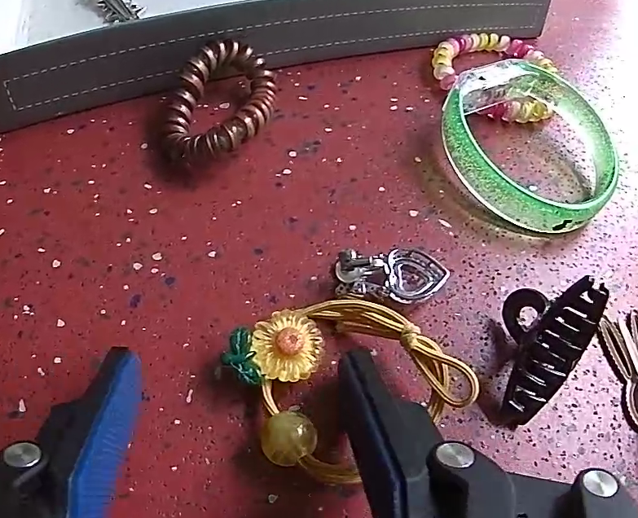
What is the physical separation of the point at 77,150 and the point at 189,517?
138mm

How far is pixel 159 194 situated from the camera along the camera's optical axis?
16.4 centimetres

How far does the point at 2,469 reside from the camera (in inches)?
2.62

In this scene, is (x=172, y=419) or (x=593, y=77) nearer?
(x=172, y=419)

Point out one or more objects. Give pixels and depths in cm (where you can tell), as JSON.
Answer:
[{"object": "metal clip", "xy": [113, 1], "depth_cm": 22.2}, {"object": "brown spiral tie", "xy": [217, 113]}, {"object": "yellow sunflower hair tie", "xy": [291, 349]}, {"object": "grey tray", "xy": [258, 44], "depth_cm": 19.4}]

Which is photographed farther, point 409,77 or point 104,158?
point 409,77

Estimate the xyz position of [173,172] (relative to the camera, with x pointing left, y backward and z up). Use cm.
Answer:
(5.1, -17.0, 3.1)

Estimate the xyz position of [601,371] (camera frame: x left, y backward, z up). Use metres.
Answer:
(-0.091, -0.140, -0.036)

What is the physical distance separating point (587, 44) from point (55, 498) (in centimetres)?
33.5

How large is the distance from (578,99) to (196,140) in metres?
0.156

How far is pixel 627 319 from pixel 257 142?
150 mm

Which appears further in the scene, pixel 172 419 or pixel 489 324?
pixel 489 324

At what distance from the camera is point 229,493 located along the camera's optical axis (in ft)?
0.369

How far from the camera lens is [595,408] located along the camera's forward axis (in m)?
0.133

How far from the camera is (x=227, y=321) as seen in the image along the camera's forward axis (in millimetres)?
139

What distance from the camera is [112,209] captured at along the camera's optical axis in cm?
15.8

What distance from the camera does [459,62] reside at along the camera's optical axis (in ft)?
0.746

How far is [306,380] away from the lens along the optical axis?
0.432 ft
